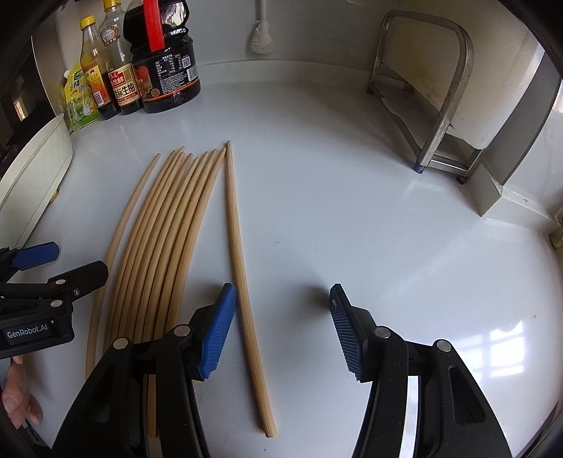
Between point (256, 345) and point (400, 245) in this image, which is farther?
point (400, 245)

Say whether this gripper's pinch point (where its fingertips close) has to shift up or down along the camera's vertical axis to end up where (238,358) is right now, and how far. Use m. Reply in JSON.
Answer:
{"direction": "down", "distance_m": 0.030}

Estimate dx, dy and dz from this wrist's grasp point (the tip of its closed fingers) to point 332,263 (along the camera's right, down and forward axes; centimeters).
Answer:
(3.1, -2.1, 0.7)

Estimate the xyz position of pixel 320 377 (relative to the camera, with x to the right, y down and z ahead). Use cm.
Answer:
(2.1, 7.6, 10.2)

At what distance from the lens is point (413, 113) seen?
8.56 inches

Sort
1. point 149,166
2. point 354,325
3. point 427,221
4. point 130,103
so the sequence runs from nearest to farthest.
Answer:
point 354,325, point 427,221, point 149,166, point 130,103

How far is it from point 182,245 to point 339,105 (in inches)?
10.49

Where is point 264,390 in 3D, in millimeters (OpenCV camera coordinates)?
(-10, 82, 97)

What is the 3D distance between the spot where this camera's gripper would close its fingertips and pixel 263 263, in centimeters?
2.6

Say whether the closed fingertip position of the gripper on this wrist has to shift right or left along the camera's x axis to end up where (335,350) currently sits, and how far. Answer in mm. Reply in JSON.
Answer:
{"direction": "right", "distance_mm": 29}

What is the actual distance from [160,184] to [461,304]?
26.9 cm

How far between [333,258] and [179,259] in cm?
10.2

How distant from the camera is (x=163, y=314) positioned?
112 mm

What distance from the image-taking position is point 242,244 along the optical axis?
0.142 meters

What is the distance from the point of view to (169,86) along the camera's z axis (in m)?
0.220

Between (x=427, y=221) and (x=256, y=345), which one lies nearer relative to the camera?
(x=256, y=345)

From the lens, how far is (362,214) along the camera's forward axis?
15.7 centimetres

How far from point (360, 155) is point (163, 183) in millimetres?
186

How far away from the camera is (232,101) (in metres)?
0.252

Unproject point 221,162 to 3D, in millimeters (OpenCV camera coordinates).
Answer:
(-55, -69, 181)

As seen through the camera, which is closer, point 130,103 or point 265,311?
point 265,311

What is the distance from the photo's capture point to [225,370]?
4.03 inches

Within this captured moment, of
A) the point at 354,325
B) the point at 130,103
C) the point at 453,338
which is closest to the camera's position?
the point at 354,325

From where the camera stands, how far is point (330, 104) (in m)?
0.250

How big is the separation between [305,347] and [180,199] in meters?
0.141

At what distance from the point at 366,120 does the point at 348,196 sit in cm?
14.8

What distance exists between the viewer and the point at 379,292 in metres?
0.127
